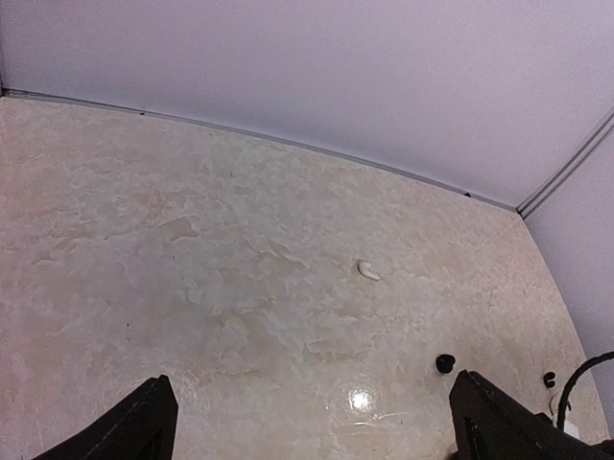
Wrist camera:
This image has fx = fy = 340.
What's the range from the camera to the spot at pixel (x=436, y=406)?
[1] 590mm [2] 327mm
2
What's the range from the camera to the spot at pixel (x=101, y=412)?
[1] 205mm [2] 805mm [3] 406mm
1
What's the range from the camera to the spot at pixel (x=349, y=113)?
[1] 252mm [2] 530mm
2
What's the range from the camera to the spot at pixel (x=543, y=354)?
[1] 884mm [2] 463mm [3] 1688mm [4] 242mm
2
